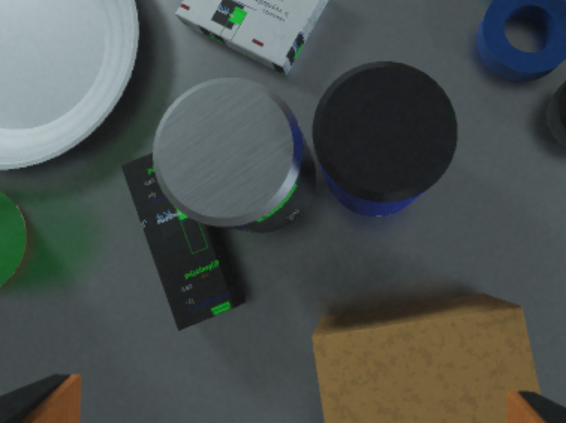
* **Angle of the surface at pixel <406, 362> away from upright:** 90°
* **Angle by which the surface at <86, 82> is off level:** 2°
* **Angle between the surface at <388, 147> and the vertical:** 90°
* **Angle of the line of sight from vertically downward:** 8°
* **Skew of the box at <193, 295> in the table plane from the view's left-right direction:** 68°
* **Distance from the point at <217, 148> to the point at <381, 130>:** 3in
